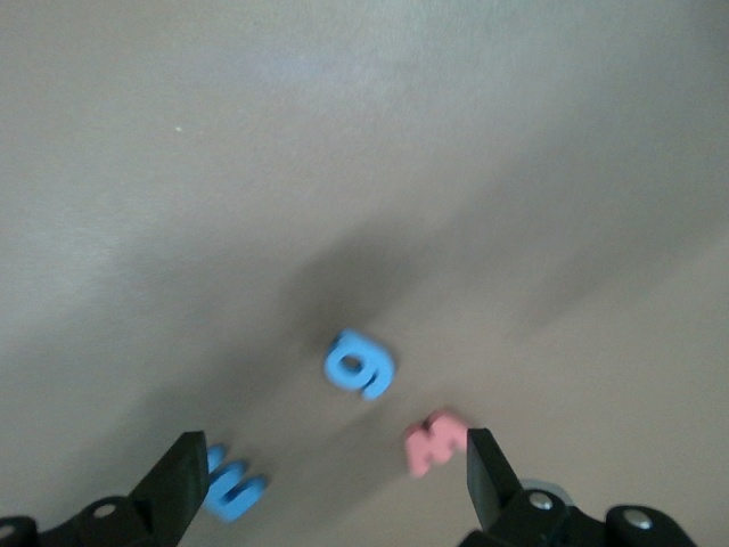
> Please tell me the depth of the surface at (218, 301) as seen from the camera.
around 20.1 centimeters
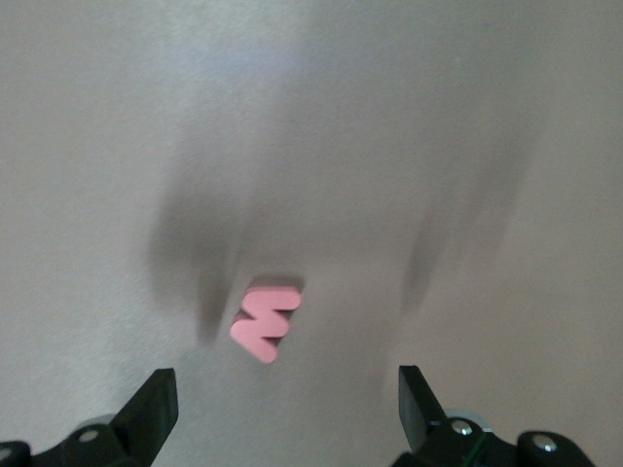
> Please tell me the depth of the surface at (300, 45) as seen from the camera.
around 15.4 centimeters
